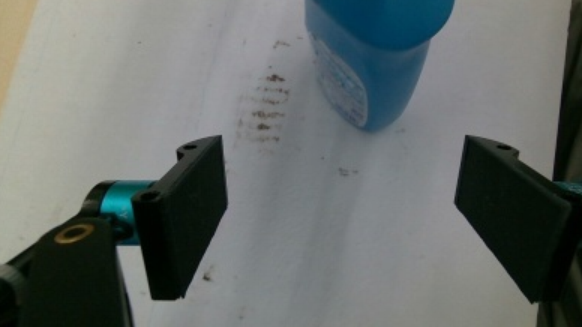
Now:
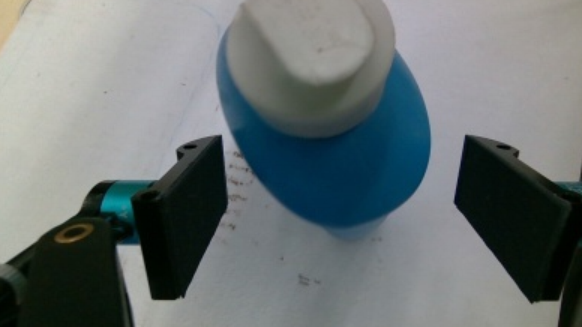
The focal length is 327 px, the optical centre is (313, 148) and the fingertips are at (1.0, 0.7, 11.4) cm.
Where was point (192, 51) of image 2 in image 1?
out of view
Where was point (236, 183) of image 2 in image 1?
[273, 103]
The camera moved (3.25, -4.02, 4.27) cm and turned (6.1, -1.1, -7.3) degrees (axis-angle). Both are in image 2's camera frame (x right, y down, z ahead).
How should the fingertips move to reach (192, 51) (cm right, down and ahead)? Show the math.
In image 1: out of view, so can't triangulate
Estimated depth: about 28.6 cm
Right of the camera = (x - centre x) * depth / focal length = (192 - 313) * 28.6 / 327 = -10.6 cm
Down from the camera = (y - centre y) * depth / focal length = (51 - 148) * 28.6 / 327 = -8.5 cm
Offset = (right, down, depth) - fingertips = (-10.6, -8.5, 28.6) - (1.0, 0.7, 11.4) = (-11.6, -9.2, 17.2) cm
If I closed now, would that point be between the fingertips? no
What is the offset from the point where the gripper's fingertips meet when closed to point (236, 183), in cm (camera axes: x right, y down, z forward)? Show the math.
In image 1: (273, 103)
Lens distortion: small
Without the rotation = (273, 103) rotated by (-6.1, 1.1, 7.3) degrees = (283, 134)
Shift in y = 134 - 183 = -49 px
Pixels from centre = 134 - 148 = -14 px
Depth = (focal length * move down - pixels from centre * move ahead) / shift = (327 * (-4.02) - (-14) * 4.27) / (-49) = (-1314.54 - (-59.78)) / (-49) = -1254.76 / (-49) = 25.6 cm
Right of the camera = (x - centre x) * depth / focal length = (236 - 313) * 25.6 / 327 = -6.0 cm
Down from the camera = (y - centre y) * depth / focal length = (183 - 148) * 25.6 / 327 = 2.7 cm
Offset = (right, down, depth) - fingertips = (-6.0, 2.7, 25.6) - (1.0, 0.7, 11.4) = (-7.0, 2.0, 14.2) cm
If I closed now, would that point be between the fingertips? no
